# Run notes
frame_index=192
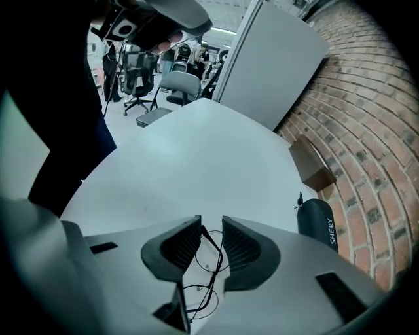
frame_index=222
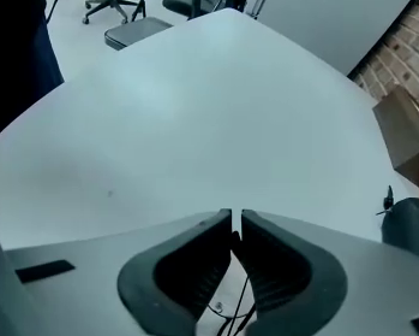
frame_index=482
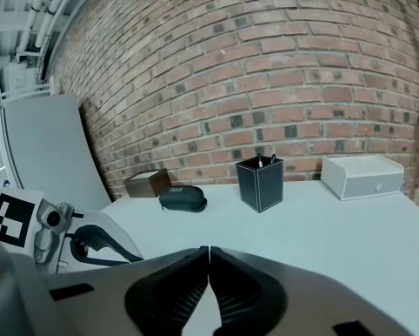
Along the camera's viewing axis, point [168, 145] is 578 millimeters out.
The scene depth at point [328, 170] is 324 millimeters.
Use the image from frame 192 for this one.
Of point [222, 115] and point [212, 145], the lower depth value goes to point [212, 145].
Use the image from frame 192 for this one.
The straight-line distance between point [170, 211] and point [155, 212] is 21 millimeters.
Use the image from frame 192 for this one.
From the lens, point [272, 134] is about 435 millimeters away.
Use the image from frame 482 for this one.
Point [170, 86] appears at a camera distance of 484 millimeters.
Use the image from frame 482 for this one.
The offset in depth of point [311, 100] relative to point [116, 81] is -218 millimeters.
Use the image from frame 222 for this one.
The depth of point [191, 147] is 172 millimeters.
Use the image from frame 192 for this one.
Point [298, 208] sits 180 millimeters from the camera.
